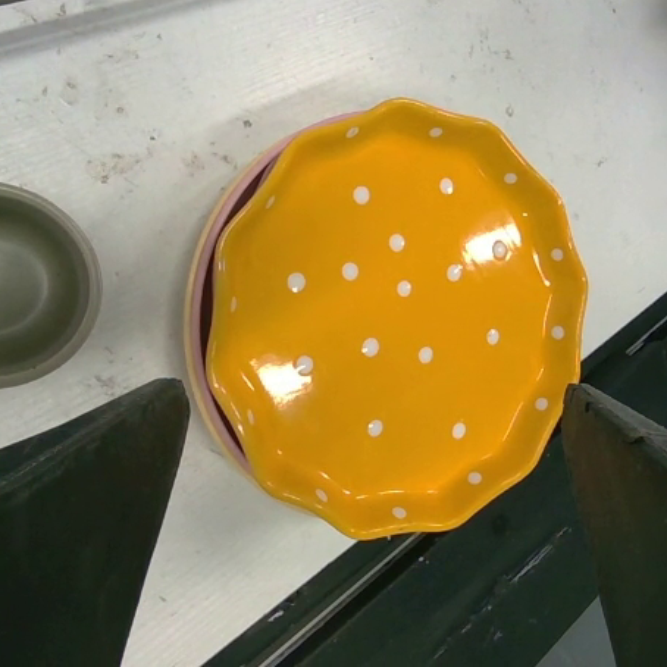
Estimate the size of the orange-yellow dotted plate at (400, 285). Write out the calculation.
True size ≈ 19.2 cm
Edges: (378, 535), (416, 102)
Apparent size = √((416 − 378)² + (535 − 102)²) = 435 px
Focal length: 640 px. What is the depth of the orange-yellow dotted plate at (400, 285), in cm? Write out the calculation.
Distance = focal length × true size / apparent size = 640 × 19.2 / 435 = 28.2 cm
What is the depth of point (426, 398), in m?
0.308
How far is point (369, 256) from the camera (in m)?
0.287
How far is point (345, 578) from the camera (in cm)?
35.0
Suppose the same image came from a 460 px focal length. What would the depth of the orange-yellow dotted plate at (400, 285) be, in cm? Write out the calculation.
Distance = focal length × true size / apparent size = 460 × 19.2 / 435 = 20.3 cm
